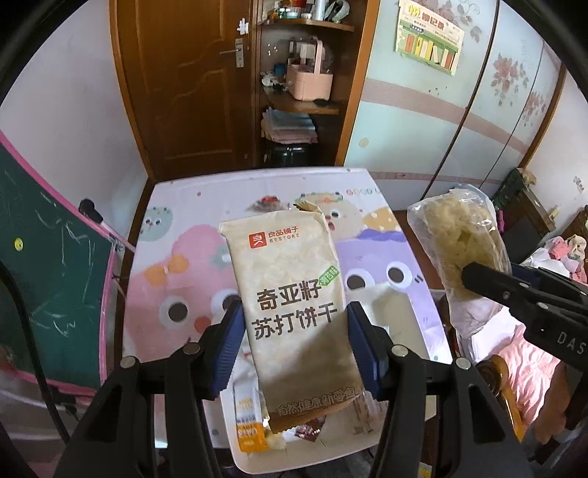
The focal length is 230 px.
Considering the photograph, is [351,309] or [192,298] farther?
[192,298]

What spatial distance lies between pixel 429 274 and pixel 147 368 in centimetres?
152.6

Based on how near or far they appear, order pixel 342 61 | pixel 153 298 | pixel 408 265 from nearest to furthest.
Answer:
pixel 153 298 < pixel 408 265 < pixel 342 61

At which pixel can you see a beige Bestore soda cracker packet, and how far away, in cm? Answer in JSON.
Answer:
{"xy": [290, 294], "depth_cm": 11.3}

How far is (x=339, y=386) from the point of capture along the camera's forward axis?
102 mm

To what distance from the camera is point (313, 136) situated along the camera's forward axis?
1159 mm

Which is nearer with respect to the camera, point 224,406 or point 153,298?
point 224,406

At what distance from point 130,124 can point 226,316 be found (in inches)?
66.55

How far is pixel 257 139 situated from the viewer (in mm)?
1452

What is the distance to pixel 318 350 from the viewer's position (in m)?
0.107

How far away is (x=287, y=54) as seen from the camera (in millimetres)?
985

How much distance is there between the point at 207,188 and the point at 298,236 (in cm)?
52.7

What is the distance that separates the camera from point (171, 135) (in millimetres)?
1256

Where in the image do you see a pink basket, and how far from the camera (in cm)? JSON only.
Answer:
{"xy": [308, 81], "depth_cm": 80.4}

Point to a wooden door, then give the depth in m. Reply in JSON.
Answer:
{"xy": [183, 74], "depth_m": 0.915}

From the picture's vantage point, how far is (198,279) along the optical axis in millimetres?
420

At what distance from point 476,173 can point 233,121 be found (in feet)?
6.191

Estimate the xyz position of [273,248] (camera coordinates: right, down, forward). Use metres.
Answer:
(-0.010, 0.000, 0.118)

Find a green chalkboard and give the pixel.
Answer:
(48, 276)

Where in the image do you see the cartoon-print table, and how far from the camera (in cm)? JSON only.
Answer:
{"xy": [176, 257], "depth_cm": 44.2}

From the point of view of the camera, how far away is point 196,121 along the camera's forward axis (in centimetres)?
122.0

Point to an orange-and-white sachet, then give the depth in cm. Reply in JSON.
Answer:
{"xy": [250, 419], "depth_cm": 24.4}

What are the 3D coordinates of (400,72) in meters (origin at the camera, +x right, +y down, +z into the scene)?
(0.464, -0.756, 0.661)
